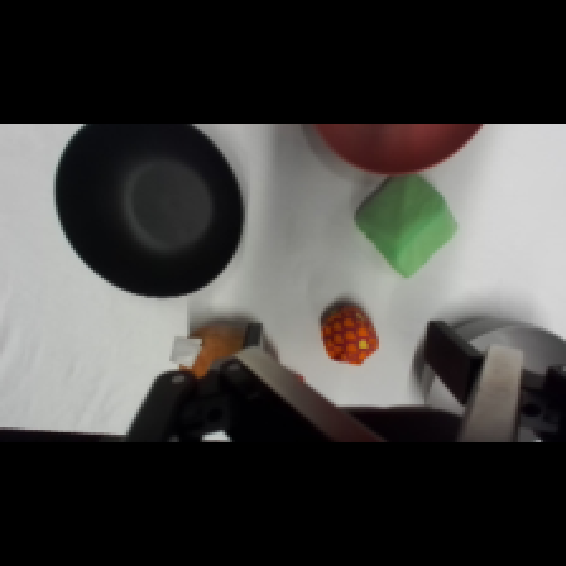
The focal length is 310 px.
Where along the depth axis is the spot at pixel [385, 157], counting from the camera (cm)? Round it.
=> Close to 32 centimeters.
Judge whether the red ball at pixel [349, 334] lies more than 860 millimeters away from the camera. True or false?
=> False.
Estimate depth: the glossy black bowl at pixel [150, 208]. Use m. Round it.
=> It's about 0.35 meters away.
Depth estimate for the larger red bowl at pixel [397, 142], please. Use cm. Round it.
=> 33 centimeters.
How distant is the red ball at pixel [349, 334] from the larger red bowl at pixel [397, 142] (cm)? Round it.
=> Just about 22 centimeters.
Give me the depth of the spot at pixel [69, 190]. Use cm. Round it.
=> Looks like 29 centimeters.
